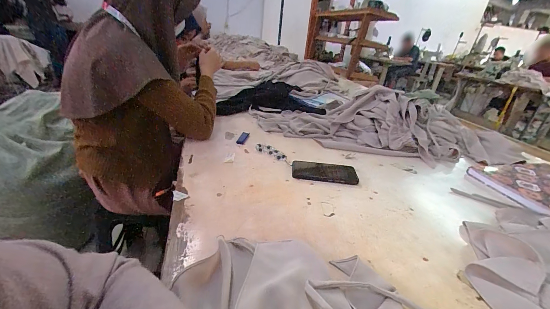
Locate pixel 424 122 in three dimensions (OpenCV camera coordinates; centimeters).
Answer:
(49.7, -10.5, 81.0)

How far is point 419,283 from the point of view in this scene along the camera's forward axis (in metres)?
0.364

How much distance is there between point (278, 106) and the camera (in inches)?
43.42

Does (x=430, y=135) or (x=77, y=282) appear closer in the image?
(x=77, y=282)

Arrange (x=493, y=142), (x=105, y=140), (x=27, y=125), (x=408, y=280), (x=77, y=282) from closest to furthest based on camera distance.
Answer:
(x=77, y=282)
(x=408, y=280)
(x=105, y=140)
(x=493, y=142)
(x=27, y=125)

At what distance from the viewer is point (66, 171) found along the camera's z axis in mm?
948

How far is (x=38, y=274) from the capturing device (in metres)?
0.214

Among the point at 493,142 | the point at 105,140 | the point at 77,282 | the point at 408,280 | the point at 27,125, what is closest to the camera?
the point at 77,282

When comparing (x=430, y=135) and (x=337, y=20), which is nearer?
(x=430, y=135)

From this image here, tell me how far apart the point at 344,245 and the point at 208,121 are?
50.5 cm

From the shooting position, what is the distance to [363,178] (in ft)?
2.036

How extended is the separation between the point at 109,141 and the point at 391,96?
0.910 metres

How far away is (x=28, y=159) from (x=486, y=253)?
1365mm

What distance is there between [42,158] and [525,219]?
144.5cm

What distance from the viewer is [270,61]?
7.899 feet

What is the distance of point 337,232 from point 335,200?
3.87 inches

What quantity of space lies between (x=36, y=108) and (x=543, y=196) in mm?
1685

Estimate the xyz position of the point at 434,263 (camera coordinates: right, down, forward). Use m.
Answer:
(0.264, 0.180, 0.403)

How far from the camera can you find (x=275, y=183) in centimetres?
57.8

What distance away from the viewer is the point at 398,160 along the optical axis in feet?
2.373

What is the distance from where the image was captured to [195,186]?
1.775 ft

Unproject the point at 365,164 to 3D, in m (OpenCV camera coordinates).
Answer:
(0.254, 0.029, 0.686)

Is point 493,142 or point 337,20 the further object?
point 337,20
